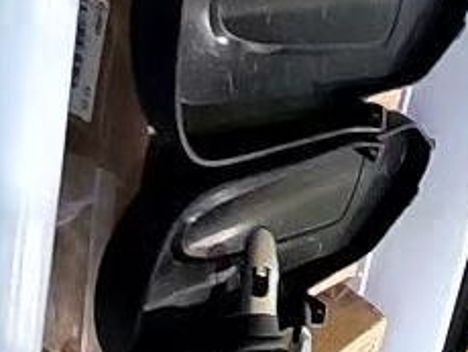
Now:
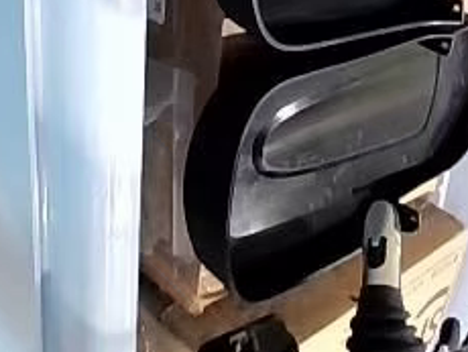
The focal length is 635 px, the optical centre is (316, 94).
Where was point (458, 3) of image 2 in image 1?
[379, 109]
